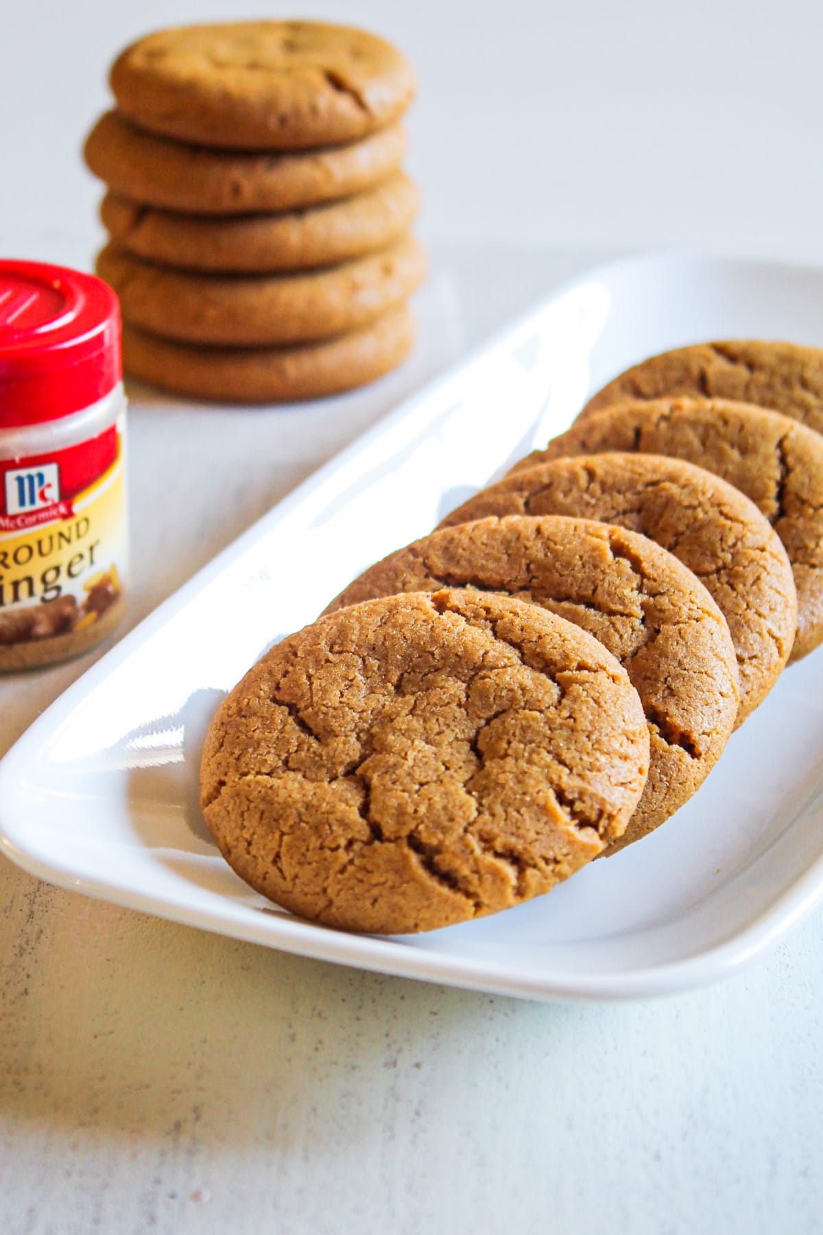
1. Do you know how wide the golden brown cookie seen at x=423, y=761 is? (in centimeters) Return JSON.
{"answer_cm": 6.9}
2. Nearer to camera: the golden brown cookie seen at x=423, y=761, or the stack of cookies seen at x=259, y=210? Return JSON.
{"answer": "golden brown cookie"}
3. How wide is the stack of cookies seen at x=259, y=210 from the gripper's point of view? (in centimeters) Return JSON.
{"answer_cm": 7.5}
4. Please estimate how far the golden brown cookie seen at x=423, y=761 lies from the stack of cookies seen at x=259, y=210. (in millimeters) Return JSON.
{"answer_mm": 201}
